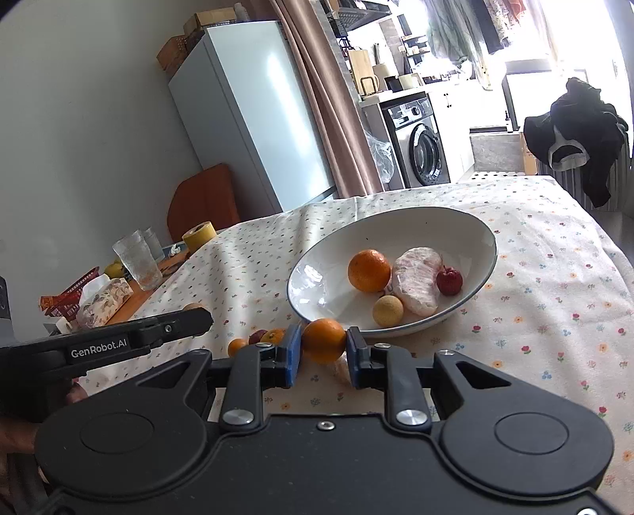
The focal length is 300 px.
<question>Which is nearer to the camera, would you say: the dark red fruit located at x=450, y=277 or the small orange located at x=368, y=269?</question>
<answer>The dark red fruit, I think.</answer>
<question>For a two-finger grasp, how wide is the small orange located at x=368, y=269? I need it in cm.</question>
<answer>That'd be about 4.0 cm.</answer>
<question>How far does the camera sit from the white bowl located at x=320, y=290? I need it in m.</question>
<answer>Its depth is about 0.294 m.</answer>
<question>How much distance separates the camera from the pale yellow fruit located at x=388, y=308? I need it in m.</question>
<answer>Looks like 0.223 m.</answer>
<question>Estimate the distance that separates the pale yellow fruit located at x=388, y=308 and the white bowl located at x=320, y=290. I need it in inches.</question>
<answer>Around 3.5 in, point to point.</answer>
